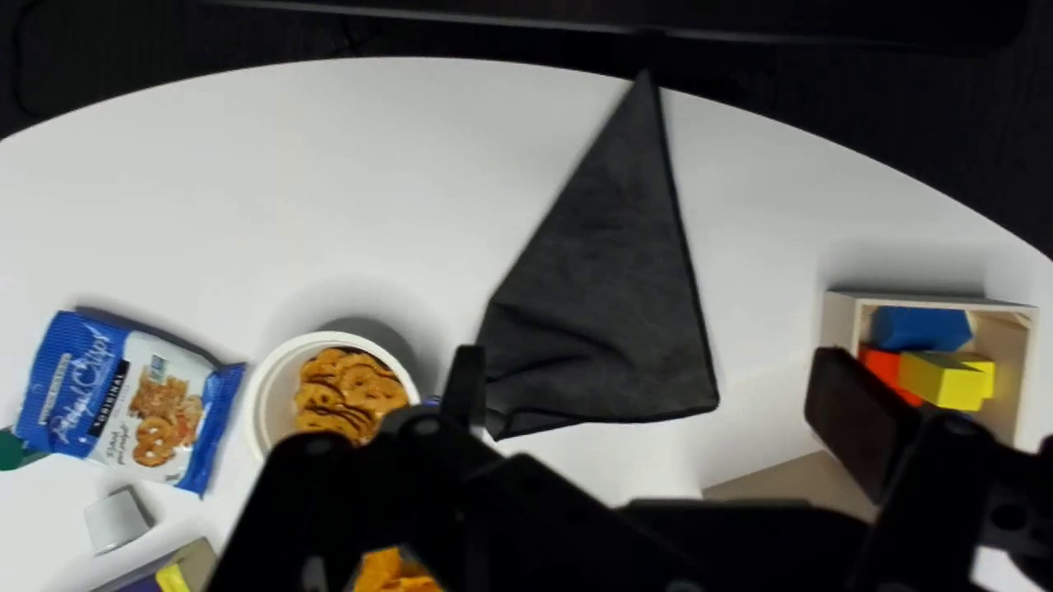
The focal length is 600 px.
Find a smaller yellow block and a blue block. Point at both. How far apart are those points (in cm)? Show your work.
Smaller yellow block: pixel (948, 383), depth ≈ 45.2 cm
Blue block: pixel (908, 330), depth ≈ 47.7 cm
Gap across the image ≈ 4.1 cm
Depth gap = 47.7 − 45.2 = 2.5 cm
Straight-line distance = √(gap across the image² + depth gap²) = √(4.1² + 2.5²) = 4.8 cm
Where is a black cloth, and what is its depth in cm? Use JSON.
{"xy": [594, 342], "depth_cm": 52.8}
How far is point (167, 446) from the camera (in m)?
0.560
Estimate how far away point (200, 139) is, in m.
0.554
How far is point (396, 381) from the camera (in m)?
0.529
